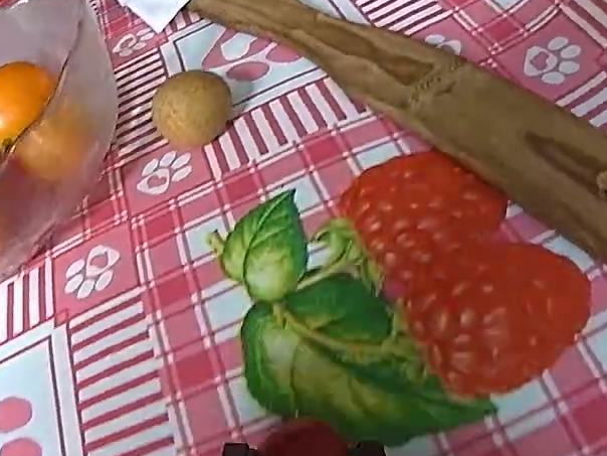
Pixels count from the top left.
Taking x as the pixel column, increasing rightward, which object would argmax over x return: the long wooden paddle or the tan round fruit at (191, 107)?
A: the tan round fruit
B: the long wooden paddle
B: the long wooden paddle
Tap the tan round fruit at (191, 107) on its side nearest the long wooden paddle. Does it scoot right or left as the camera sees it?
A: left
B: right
A: left
